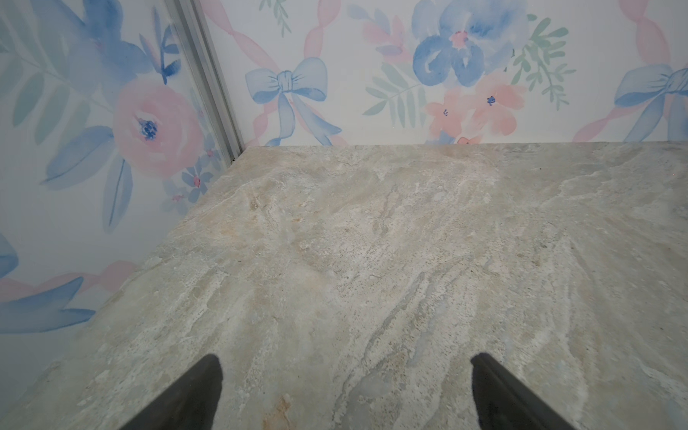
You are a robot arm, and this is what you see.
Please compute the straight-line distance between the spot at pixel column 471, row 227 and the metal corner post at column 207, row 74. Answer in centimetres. 45.1 cm
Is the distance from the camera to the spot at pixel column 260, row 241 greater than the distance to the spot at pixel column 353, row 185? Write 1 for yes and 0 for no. 0
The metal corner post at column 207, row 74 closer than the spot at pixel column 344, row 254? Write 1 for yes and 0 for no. 0
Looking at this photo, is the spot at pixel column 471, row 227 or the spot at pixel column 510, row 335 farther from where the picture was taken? The spot at pixel column 471, row 227
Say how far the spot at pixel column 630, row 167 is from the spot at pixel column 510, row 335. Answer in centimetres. 33.0 cm
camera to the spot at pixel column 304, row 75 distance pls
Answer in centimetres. 42.9 cm
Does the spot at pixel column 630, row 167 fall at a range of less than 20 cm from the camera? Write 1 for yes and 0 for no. 0
